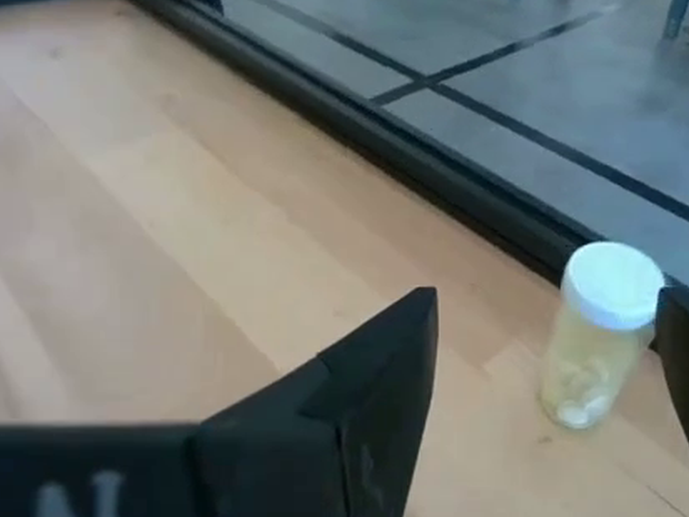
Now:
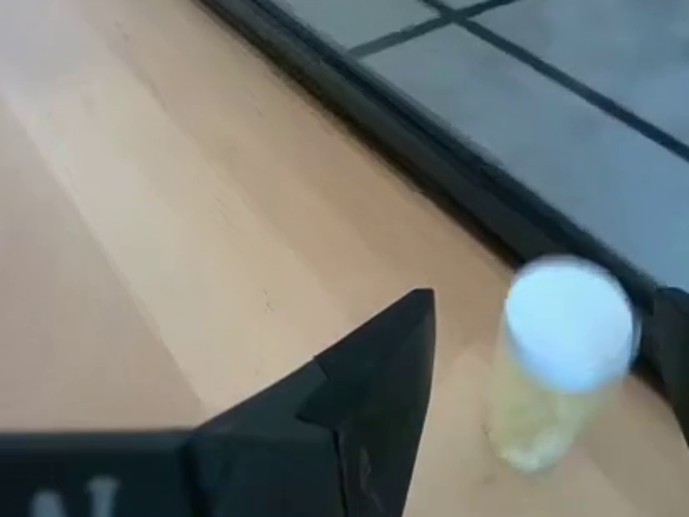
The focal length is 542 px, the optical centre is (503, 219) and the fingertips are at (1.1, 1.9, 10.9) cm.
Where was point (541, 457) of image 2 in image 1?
[589, 416]
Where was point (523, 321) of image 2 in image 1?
[582, 286]
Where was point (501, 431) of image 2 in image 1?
[552, 396]
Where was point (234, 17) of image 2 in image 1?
[261, 78]
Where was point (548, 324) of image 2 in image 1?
[604, 285]
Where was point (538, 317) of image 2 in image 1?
[596, 283]
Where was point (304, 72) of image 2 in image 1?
[330, 121]
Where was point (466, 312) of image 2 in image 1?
[508, 315]
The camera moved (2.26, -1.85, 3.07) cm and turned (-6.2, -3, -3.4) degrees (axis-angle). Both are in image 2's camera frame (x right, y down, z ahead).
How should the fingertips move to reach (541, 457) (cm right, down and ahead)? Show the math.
Match in image 1: (589, 416)
Lens distortion: small
Without the rotation = (589, 416) rotated by (6.2, 3, 3.4) degrees = (605, 359)
Parallax in y = 359 - 457 = -98 px
Pixels from centre = 359 - 219 = 140 px
Depth = (focal length * move down - pixels from centre * move ahead) / parallax = (542 * (-1.85) - 140 * 3.07) / (-98) = (-1002.7 - 429.8) / (-98) = -1432.5 / (-98) = 14.6 cm
Right of the camera = (x - centre x) * depth / focal length = (541 - 503) * 14.6 / 542 = 1.0 cm
Down from the camera = (y - centre y) * depth / focal length = (457 - 219) * 14.6 / 542 = 6.4 cm
Offset = (right, down, depth) - fingertips = (1.0, 6.4, 14.6) - (1.1, 1.9, 10.9) = (-0.1, 4.5, 3.7) cm
Between the fingers? no
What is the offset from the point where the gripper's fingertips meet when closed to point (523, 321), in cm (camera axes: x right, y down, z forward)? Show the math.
Match in image 1: (582, 286)
Lens distortion: small
Without the rotation = (582, 286) rotated by (6.2, 3, 3.4) degrees = (608, 233)
Parallax in y = 233 - 321 = -88 px
Pixels from centre = 233 - 219 = 14 px
Depth = (focal length * move down - pixels from centre * move ahead) / parallax = (542 * (-1.85) - 14 * 3.07) / (-88) = (-1002.7 - 42.98) / (-88) = -1045.68 / (-88) = 11.9 cm
Right of the camera = (x - centre x) * depth / focal length = (523 - 503) * 11.9 / 542 = 0.4 cm
Down from the camera = (y - centre y) * depth / focal length = (321 - 219) * 11.9 / 542 = 2.2 cm
Offset = (right, down, depth) - fingertips = (0.4, 2.2, 11.9) - (1.1, 1.9, 10.9) = (-0.7, 0.3, 1.0) cm
Between the fingers? maybe
